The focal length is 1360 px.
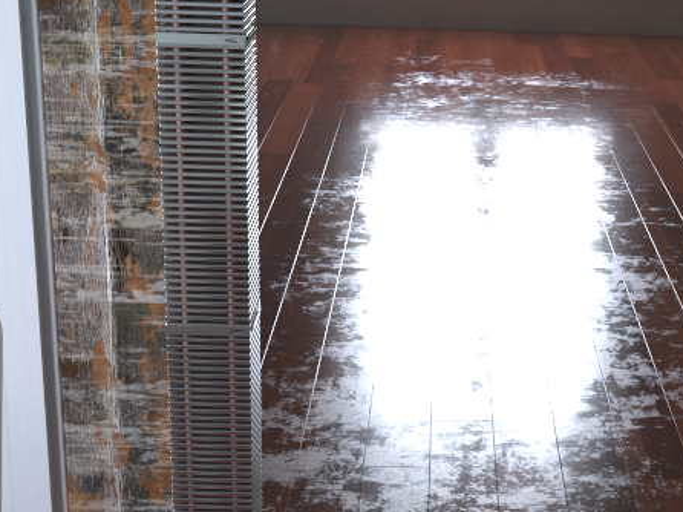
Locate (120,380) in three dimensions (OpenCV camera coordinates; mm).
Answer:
(-305, 173, 1937)

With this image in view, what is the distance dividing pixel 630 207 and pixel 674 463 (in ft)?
6.37

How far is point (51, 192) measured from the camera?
1.85 metres

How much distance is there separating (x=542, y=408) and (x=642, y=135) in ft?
9.27

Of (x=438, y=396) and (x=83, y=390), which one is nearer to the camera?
(x=83, y=390)

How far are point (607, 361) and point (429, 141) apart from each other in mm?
2295

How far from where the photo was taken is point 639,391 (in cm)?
330

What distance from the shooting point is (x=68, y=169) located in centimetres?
184

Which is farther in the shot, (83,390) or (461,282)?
(461,282)

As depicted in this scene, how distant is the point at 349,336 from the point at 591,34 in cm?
503

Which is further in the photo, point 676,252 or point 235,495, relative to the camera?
point 676,252

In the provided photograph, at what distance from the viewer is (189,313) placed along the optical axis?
1866 millimetres

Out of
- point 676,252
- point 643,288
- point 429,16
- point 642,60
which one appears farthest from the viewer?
point 429,16

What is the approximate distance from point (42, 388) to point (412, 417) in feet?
4.51

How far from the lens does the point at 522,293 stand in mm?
3949

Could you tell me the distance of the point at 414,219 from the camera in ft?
15.1

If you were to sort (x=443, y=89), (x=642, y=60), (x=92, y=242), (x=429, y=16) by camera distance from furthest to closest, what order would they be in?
(x=429, y=16) → (x=642, y=60) → (x=443, y=89) → (x=92, y=242)

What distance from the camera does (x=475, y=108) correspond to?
623 cm

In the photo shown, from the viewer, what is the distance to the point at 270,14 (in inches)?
328

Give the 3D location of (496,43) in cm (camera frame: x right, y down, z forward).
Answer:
(90, -124, 782)

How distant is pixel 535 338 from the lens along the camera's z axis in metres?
3.63

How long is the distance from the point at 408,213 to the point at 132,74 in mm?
2933

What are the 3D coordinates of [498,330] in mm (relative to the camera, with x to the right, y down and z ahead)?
(429, 203, 3683)
